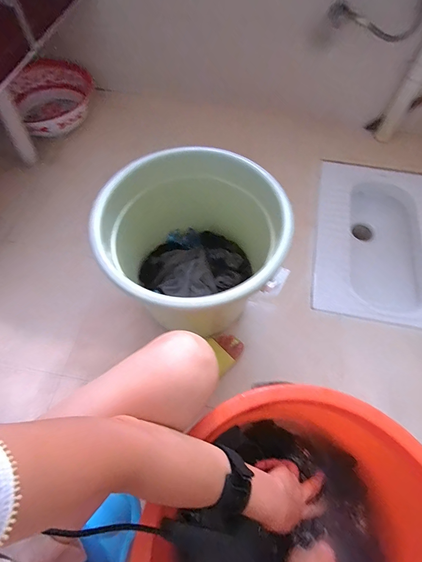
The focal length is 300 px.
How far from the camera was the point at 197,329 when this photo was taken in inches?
29.12

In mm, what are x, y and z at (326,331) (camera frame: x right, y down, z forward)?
(300, 132, 784)

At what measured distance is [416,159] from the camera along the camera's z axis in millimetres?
1088

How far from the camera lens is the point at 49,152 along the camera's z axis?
3.566 ft

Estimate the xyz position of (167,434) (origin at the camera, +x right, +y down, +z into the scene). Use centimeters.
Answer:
(-4.2, 14.7, 29.0)

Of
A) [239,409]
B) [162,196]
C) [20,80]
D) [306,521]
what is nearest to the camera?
[239,409]

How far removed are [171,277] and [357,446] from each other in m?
0.492

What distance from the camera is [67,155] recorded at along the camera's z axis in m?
1.122

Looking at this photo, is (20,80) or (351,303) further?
(20,80)

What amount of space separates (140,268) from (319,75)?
2.948ft

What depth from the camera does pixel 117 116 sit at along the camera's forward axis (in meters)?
1.139

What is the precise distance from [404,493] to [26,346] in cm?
82.7

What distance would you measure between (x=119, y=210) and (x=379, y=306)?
71.0 centimetres

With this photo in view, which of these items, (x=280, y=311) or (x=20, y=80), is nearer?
(x=280, y=311)

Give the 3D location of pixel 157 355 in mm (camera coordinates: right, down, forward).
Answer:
(-52, 73, 298)

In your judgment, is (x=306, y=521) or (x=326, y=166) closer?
(x=306, y=521)

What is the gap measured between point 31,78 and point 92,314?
0.916 metres

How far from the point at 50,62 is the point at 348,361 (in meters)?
1.363

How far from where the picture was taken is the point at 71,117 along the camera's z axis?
1.059 metres

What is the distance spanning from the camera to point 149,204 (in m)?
0.698

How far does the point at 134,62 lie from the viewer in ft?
3.595

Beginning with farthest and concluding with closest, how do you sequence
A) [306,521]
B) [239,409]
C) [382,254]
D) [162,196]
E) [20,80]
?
[20,80], [382,254], [162,196], [306,521], [239,409]

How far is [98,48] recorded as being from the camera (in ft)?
3.830
